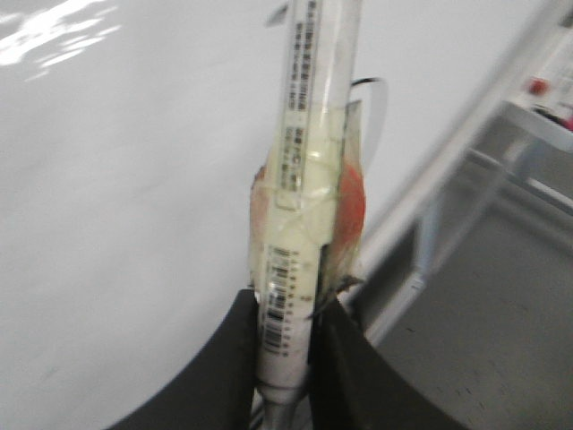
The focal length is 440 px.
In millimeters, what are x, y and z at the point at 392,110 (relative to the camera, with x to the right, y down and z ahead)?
(56, -46, 234)

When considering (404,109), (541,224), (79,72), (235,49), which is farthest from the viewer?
(541,224)

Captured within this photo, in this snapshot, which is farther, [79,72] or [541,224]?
[541,224]

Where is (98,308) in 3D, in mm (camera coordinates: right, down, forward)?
(-74, 44, 175)

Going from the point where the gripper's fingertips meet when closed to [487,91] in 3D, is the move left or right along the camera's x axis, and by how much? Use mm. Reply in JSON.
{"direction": "right", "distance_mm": 122}

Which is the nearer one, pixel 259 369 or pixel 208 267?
pixel 259 369

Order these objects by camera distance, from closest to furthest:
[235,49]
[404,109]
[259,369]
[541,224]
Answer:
[259,369], [235,49], [404,109], [541,224]

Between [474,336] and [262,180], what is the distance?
1.025 m

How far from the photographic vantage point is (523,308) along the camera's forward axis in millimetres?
996

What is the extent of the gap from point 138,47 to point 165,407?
0.137m

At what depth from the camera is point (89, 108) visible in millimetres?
160

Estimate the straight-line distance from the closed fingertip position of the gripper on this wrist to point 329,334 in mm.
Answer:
28

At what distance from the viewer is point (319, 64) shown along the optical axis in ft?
0.283

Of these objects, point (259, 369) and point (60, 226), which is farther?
point (60, 226)

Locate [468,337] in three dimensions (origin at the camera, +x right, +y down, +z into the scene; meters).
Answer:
(0.401, 0.309, 0.983)

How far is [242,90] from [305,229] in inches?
4.45

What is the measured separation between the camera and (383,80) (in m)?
0.227

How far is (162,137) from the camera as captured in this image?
175mm

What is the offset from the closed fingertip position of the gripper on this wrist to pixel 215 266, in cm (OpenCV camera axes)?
(-3.2, -0.2, 8.2)

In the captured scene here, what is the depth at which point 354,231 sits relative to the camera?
0.103 metres

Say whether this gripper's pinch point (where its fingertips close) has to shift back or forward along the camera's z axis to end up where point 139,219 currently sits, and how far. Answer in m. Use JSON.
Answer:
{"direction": "forward", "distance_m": 0.060}

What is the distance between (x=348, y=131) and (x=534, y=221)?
117.0 centimetres

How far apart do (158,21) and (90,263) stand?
3.76 inches

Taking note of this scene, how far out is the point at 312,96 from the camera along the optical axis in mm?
88

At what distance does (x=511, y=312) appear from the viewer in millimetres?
996

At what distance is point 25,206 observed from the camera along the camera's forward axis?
0.155 metres

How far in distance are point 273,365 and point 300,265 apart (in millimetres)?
23
